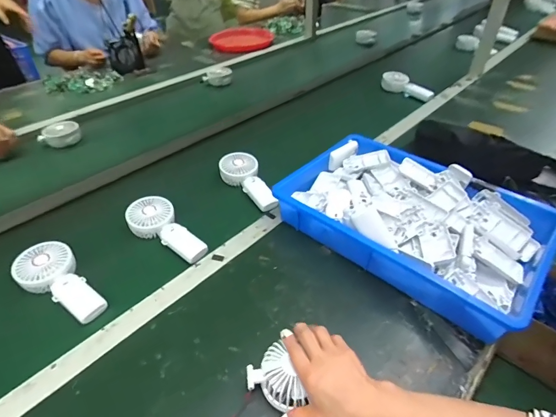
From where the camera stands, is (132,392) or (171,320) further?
(171,320)

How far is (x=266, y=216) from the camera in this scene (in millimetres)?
706

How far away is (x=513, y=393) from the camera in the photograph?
47.94 inches

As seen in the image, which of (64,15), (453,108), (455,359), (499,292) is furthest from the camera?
(64,15)

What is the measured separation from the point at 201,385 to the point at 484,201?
578mm

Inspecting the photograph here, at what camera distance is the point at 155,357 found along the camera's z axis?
48.3 centimetres

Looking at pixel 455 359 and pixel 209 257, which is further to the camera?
pixel 209 257

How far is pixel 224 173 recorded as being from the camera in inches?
31.43

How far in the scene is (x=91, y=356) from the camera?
49.2cm

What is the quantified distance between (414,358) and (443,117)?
85.5 cm

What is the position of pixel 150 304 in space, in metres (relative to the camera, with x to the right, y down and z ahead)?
(-0.201, 0.152, 0.546)

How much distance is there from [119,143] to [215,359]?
2.971 feet

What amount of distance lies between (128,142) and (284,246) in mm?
808

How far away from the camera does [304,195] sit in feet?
2.224

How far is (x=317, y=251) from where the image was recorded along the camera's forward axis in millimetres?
630

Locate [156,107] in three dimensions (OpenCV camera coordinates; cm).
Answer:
(-43.1, -35.9, 122.6)

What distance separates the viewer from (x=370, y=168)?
2.409 feet

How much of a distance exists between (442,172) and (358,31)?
113.8cm

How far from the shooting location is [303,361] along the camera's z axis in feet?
1.364

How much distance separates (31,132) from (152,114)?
39.1 centimetres

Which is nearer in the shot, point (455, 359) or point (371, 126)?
point (455, 359)

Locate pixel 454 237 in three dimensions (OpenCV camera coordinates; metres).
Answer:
(0.295, 0.048, 0.577)

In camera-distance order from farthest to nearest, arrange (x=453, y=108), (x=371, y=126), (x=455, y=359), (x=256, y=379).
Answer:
1. (x=453, y=108)
2. (x=371, y=126)
3. (x=455, y=359)
4. (x=256, y=379)
